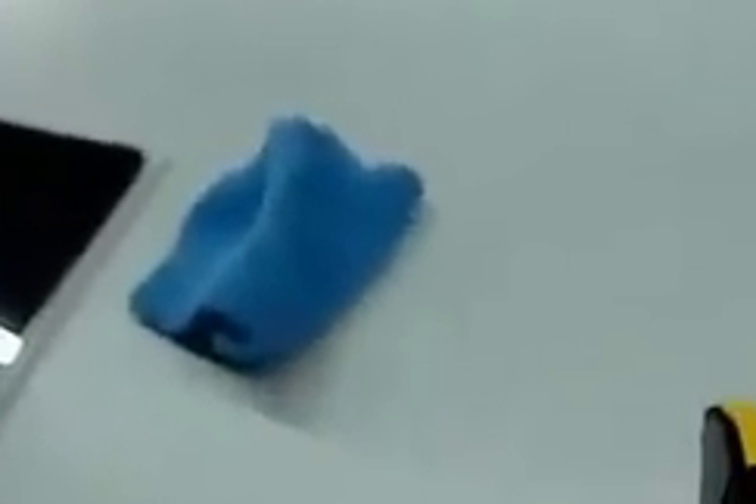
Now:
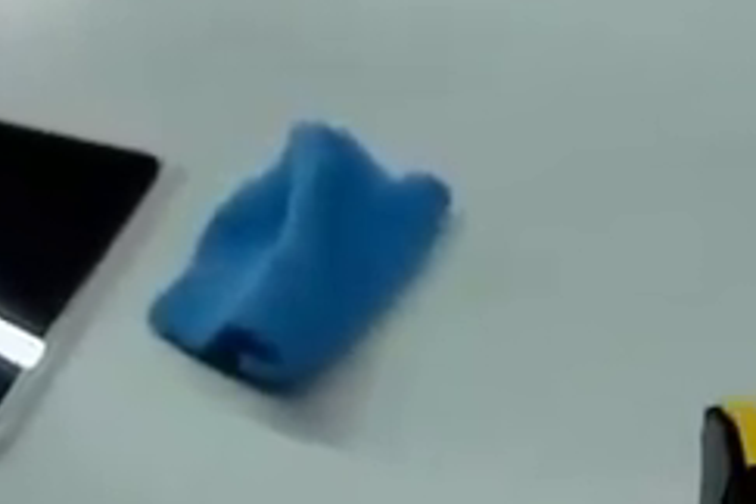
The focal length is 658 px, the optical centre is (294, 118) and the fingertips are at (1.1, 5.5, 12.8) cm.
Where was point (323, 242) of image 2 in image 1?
[297, 231]
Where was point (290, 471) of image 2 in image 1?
[270, 458]
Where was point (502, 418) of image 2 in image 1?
[477, 406]
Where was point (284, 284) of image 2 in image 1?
[259, 270]
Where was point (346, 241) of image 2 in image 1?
[320, 230]
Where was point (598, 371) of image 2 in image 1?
[574, 363]
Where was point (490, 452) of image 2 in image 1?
[465, 440]
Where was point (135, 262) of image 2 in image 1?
[117, 253]
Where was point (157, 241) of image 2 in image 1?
[138, 231]
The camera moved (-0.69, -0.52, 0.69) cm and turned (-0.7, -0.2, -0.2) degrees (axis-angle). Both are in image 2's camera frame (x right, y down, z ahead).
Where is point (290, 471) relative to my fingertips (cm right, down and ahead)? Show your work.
In image 1: (270, 458)
Lens distortion: too large to triangulate
Estimated depth ≈ 19.0 cm
Right of the camera ≈ -0.1 cm
Down from the camera ≈ 11.4 cm
From the fingertips = (right, down, depth) - fingertips = (-0.1, 11.4, 19.0) - (1.1, 5.5, 12.8) = (-1.2, 5.9, 6.2) cm
Between the fingers? no
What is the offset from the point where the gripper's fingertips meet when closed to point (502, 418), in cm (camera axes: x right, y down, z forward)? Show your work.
In image 1: (477, 406)
Lens distortion: too large to triangulate
Estimated depth ≈ 19.0 cm
Right of the camera ≈ 6.7 cm
Down from the camera ≈ 9.7 cm
From the fingertips = (right, down, depth) - fingertips = (6.7, 9.7, 19.0) - (1.1, 5.5, 12.8) = (5.6, 4.2, 6.2) cm
Between the fingers? no
